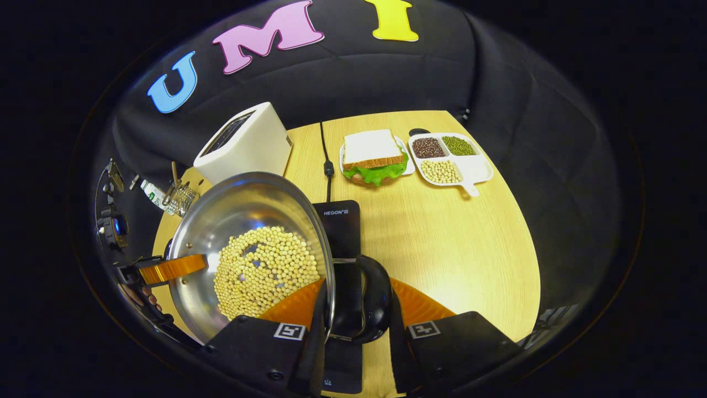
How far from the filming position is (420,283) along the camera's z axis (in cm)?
20.5

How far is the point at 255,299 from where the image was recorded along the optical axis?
0.171m

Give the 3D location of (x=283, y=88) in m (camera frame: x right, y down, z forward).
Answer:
(-0.230, -0.427, 0.437)

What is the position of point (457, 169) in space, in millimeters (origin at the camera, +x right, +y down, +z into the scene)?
(187, -70, 279)

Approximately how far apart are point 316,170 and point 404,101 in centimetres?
48.5

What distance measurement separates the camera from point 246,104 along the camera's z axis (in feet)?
1.479

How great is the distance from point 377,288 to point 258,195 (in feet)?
0.610

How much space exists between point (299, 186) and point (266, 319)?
1.024ft

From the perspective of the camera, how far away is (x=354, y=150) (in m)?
0.311

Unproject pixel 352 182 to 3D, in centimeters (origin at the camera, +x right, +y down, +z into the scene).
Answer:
(-0.3, -4.5, 32.7)

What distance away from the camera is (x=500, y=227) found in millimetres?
219

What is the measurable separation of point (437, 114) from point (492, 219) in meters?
0.375

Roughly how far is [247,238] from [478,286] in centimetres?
34.1

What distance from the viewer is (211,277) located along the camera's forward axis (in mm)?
187

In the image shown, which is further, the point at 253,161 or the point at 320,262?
the point at 253,161

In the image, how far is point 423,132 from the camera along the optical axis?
370 millimetres

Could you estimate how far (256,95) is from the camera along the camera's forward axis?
434mm

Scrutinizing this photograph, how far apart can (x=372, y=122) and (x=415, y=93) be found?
29.5cm

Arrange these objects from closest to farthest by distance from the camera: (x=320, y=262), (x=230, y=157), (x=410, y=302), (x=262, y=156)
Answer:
(x=410, y=302) < (x=320, y=262) < (x=230, y=157) < (x=262, y=156)

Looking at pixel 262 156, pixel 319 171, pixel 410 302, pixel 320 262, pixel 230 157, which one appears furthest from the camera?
pixel 319 171

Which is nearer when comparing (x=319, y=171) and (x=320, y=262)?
(x=320, y=262)

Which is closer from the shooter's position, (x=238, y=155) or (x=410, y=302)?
(x=410, y=302)

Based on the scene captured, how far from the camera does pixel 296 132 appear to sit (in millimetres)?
484
